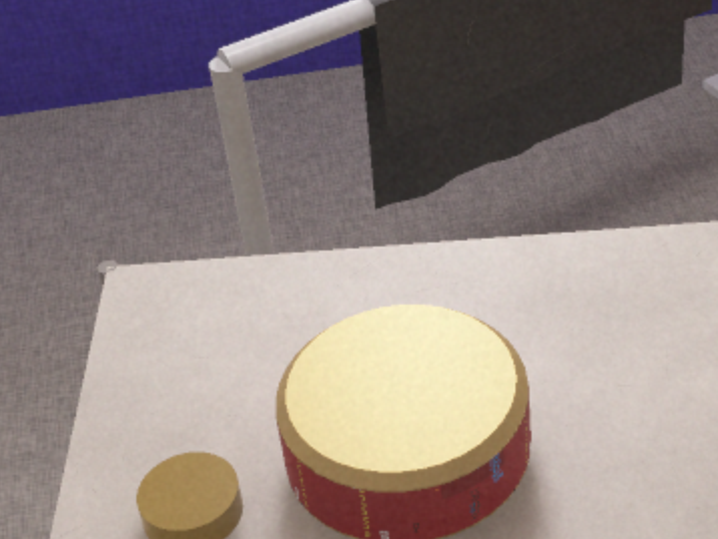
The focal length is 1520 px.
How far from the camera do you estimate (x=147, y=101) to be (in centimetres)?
130.4

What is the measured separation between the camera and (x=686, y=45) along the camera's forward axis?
1291 millimetres

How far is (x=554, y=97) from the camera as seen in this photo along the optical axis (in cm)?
106.2

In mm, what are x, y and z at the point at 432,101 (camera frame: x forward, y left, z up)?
(964, -46, 107)

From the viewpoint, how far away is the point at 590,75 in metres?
1.064

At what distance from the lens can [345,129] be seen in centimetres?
124.6

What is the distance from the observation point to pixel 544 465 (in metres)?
0.524

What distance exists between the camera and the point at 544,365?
0.559m

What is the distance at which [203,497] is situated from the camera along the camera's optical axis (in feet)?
1.689
